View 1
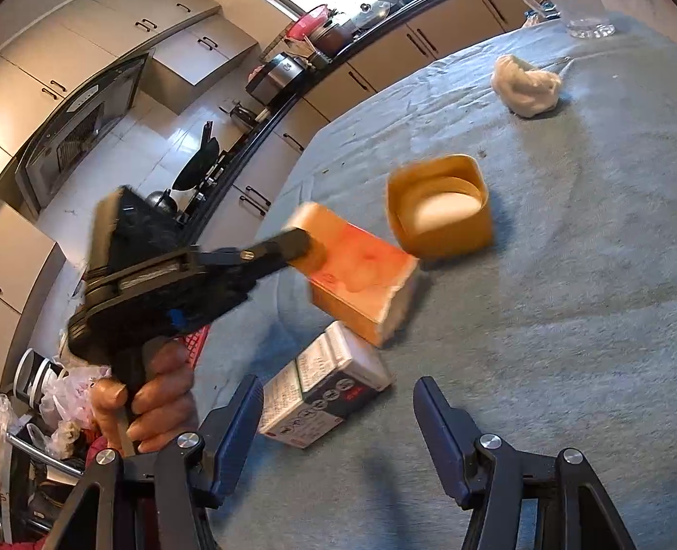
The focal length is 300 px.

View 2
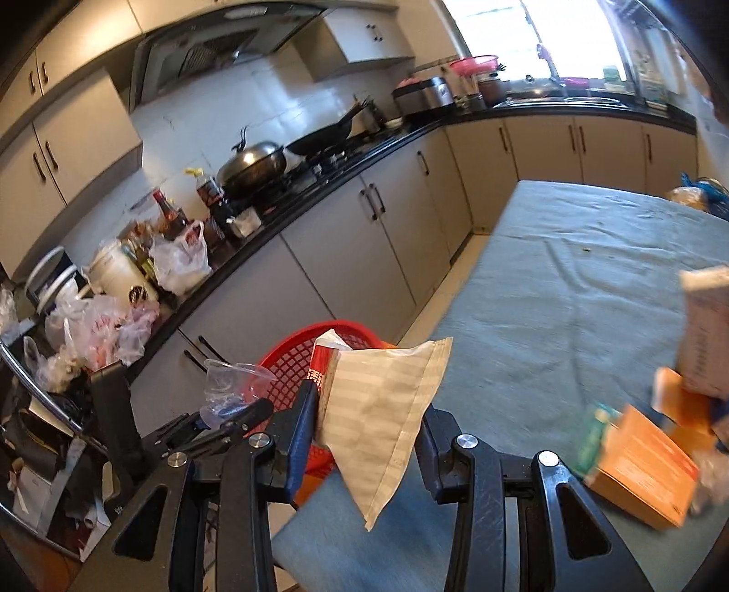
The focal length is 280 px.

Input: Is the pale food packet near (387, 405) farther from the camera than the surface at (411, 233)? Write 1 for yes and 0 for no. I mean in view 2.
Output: 0
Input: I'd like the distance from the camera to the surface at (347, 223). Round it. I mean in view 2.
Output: Approximately 93 cm.
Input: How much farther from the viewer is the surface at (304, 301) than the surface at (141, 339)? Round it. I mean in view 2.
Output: Close to 35 cm.
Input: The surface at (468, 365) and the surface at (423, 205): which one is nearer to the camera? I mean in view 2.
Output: Pretty sure it's the surface at (468, 365).
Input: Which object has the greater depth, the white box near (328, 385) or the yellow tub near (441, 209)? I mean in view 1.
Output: The more distant is the yellow tub.
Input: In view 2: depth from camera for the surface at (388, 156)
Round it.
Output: It's 100 cm away.
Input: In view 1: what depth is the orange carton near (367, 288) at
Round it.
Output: Roughly 18 cm from the viewpoint.
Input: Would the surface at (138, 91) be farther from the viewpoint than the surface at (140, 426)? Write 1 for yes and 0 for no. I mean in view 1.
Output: 1
